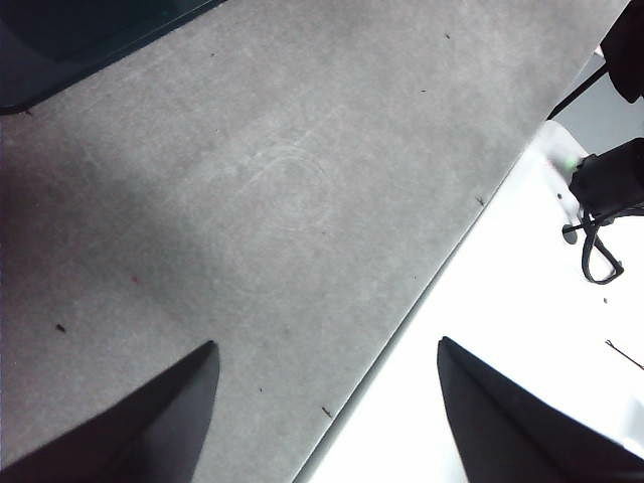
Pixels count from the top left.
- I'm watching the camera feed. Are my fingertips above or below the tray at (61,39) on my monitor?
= below
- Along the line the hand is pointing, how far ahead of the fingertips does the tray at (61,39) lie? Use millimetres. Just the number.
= 194
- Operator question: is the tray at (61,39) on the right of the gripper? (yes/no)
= no
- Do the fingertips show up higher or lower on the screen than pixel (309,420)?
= higher
